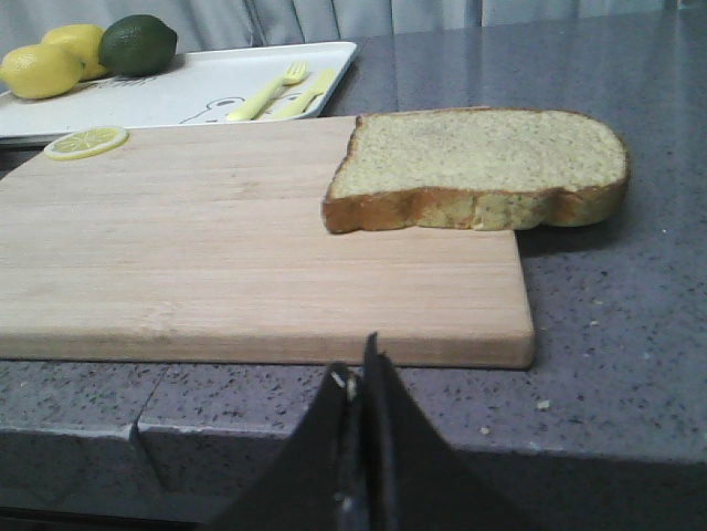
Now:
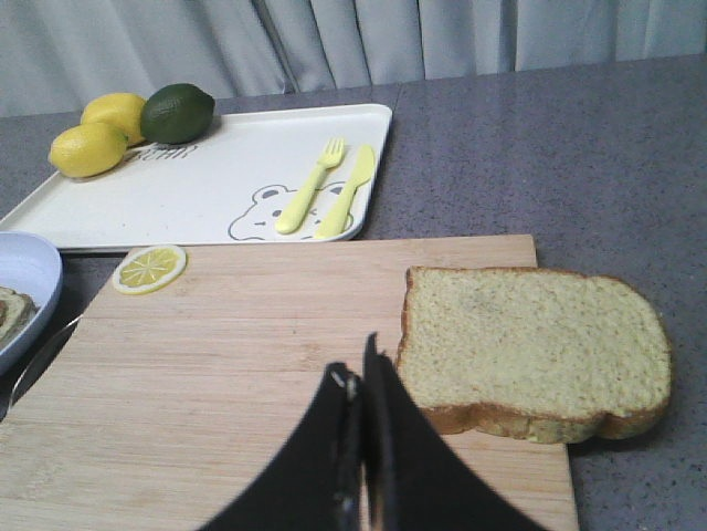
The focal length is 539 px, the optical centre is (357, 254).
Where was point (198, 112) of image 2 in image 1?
[158, 42]
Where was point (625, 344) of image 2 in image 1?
[579, 149]
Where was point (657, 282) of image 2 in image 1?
hidden
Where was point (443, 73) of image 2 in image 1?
[411, 29]
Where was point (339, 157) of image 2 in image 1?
[300, 77]
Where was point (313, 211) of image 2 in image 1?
[268, 112]
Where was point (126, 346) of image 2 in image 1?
[48, 192]
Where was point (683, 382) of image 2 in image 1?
[641, 202]
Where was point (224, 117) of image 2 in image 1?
[188, 55]
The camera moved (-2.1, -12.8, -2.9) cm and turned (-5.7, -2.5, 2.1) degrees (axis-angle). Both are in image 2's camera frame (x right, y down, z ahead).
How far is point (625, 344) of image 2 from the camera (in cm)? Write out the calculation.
Match in image 1: (579, 149)
Lens distortion: small
With the camera's turn undone = (579, 149) rotated by (5.7, 2.5, -2.1) degrees = (608, 80)
Disparity in y = 80 - 344 = -264 px
Pixels from centre = 80 - 254 = -174 px
Depth = (focal length * move down - pixels from centre * move ahead) / disparity = (539 * (-12.8) - (-174) * (-2.9)) / (-264) = (-6899.2 - 504.6) / (-264) = -7403.8 / (-264) = 28.0 cm
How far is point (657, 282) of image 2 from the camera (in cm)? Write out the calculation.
Match in image 1: hidden, so can't triangulate
Estimated depth: about 35.4 cm
